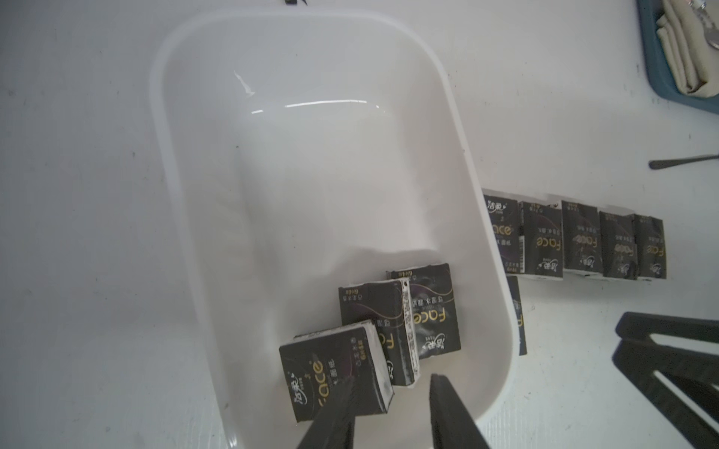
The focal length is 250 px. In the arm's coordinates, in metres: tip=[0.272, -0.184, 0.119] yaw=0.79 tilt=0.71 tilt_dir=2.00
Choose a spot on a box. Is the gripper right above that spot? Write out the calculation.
Box: pixel (328, 356)
Spot straight below the gripper: (342, 340)
Error right in the image ≈ -0.009 m
Error up in the image ≈ -0.010 m
Image right, in the arm's axes = (cos(yaw), sin(yaw)) = (cos(0.79), sin(0.79)) = (0.704, 0.710)
Image up, in the arm's axes = (-sin(yaw), cos(yaw)) = (-0.710, 0.704)
Move = error right × image right + error up × image up = -0.009 × (0.704, 0.710) + (-0.010) × (-0.710, 0.704) = (0.001, -0.013) m
Target = tip + move = (0.272, -0.184) + (0.001, -0.013) = (0.273, -0.197) m
Length of the move = √(0.001² + (-0.013)²) = 0.013 m
Lined up (within 0.02 m)? 0.013 < 0.02, so yes
